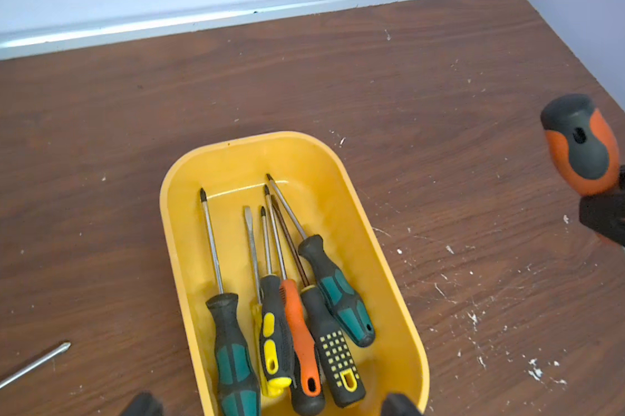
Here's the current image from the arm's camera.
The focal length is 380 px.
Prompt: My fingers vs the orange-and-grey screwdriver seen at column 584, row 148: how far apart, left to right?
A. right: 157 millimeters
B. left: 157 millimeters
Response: A.

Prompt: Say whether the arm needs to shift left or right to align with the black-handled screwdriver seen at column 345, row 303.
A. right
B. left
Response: A.

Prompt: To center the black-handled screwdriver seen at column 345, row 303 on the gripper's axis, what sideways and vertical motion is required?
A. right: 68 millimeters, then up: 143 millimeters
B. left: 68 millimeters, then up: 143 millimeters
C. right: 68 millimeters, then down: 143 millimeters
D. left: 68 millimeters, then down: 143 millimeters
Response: C.

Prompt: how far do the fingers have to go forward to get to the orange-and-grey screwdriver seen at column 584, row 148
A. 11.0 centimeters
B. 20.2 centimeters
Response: A.

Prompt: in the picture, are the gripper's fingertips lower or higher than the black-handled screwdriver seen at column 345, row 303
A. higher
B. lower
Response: B.

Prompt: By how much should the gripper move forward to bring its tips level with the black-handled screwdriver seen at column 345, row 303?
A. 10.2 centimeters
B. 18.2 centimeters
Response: B.

